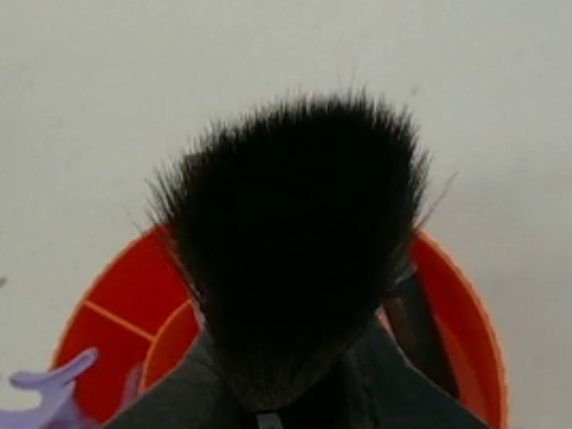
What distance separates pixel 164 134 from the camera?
16.57 inches

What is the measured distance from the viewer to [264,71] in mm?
425

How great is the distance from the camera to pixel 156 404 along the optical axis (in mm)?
97

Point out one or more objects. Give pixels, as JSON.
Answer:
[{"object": "bushy black brush", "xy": [290, 234]}]

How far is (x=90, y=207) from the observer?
412 millimetres

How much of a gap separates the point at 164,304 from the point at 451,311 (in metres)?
0.10

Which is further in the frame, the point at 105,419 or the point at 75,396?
the point at 75,396

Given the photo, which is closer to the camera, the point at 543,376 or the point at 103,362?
the point at 103,362

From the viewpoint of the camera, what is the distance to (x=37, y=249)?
408 mm

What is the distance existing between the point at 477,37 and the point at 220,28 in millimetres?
134

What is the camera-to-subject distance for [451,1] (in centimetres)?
42.0

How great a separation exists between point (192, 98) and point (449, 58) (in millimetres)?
130

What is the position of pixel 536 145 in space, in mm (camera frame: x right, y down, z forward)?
(114, -32, 379)

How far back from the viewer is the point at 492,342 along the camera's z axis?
0.833ft

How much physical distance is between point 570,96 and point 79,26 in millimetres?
263

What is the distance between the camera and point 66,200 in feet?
1.37

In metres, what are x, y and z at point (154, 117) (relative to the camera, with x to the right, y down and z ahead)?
(-0.067, -0.049, 0.426)

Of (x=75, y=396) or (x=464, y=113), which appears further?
(x=464, y=113)
